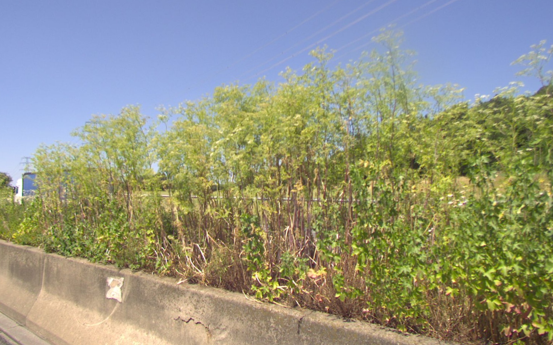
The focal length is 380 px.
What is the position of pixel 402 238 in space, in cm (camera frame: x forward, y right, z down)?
(332, 107, 55)

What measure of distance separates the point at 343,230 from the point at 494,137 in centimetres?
119

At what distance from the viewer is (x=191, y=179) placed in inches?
122

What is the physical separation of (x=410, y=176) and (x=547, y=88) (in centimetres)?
88

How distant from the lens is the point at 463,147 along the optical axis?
2.41m

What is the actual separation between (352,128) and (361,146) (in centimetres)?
15

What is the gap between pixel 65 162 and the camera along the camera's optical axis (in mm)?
4364

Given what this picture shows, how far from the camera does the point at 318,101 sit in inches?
117

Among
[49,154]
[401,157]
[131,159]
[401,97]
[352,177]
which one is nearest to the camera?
[401,97]

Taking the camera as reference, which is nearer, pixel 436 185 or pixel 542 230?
pixel 542 230

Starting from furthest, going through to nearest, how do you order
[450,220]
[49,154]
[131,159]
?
[49,154]
[131,159]
[450,220]

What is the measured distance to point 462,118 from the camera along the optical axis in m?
2.36

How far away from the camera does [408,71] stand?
7.51 ft

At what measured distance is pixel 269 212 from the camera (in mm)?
2874

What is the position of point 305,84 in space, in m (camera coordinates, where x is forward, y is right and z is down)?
(2.93, 0.21, -0.65)

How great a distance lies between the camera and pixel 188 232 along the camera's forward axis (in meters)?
4.41

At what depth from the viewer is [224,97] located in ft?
13.2

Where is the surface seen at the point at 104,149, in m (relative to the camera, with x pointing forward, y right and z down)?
(4.22, -2.01, -0.27)

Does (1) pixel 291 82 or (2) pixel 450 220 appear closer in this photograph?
(2) pixel 450 220

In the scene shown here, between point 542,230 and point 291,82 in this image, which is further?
point 291,82

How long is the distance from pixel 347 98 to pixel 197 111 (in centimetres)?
158

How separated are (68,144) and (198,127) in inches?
110

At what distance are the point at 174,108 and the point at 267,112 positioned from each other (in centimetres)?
98
